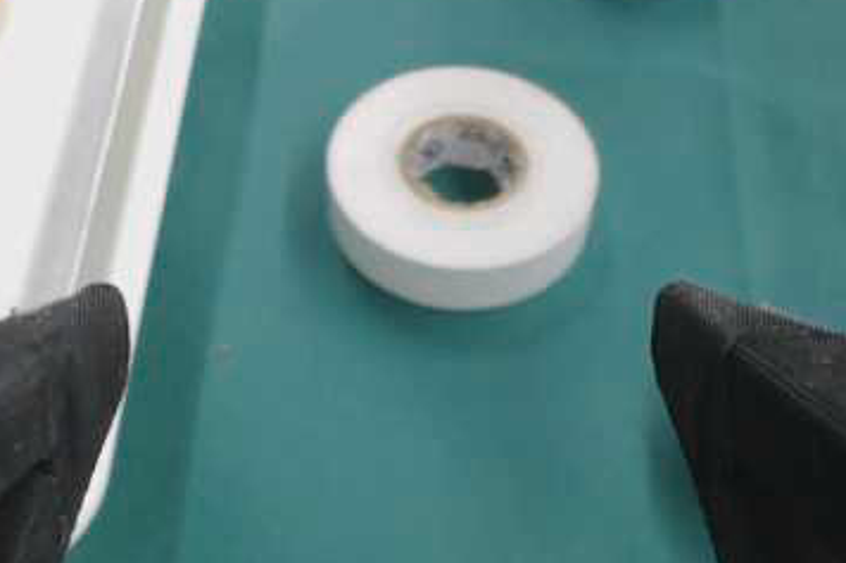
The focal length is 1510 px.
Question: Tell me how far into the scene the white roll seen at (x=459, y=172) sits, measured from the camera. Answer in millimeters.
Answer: 444 mm

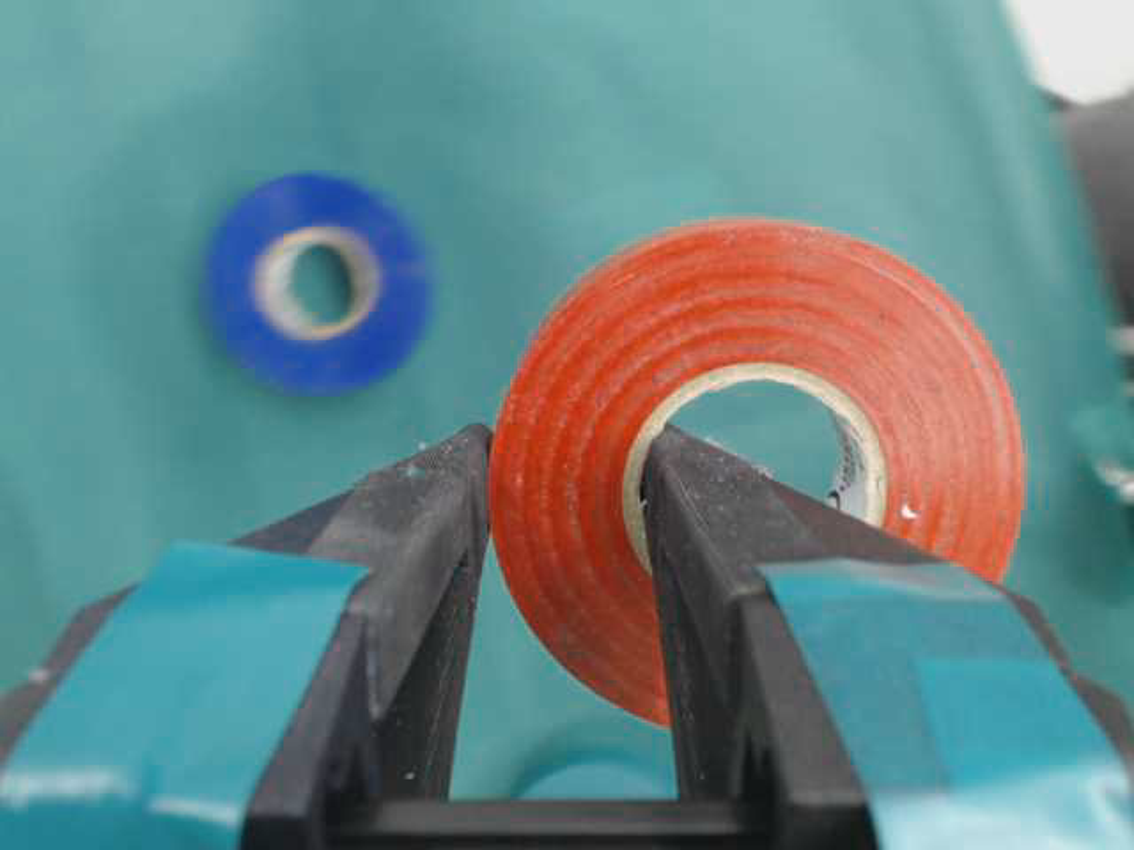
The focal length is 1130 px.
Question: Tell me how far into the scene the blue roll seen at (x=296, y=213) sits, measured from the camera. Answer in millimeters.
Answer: 391 mm

